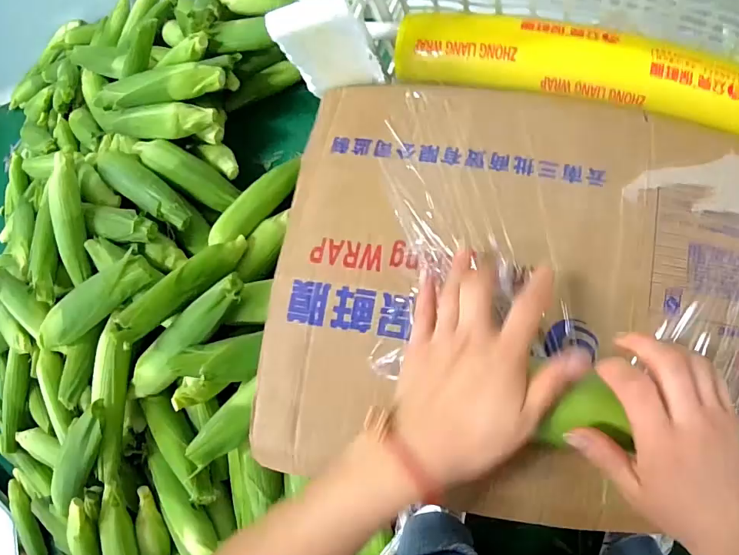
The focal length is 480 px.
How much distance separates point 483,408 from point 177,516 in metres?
0.491

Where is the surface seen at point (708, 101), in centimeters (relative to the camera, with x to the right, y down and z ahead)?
(29.8, -18.3, 34.3)

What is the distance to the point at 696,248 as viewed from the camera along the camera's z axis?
31.0cm

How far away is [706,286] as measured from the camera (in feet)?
0.995

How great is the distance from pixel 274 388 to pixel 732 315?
0.374 metres

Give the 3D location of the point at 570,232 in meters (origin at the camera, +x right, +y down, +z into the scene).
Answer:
(0.153, -0.038, 0.343)

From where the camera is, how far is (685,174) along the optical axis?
32.5 centimetres

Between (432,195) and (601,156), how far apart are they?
0.469ft

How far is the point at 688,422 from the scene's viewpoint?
202 millimetres

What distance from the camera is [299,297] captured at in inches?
15.17

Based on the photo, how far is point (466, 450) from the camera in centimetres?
24.5

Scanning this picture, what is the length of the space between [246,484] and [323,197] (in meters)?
0.355

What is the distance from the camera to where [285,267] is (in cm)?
39.4

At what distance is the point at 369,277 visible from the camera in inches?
14.83

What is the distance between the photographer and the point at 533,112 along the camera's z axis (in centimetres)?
37.6

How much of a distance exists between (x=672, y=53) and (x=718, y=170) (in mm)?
129

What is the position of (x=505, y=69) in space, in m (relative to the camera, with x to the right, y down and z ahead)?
(0.116, -0.204, 0.414)
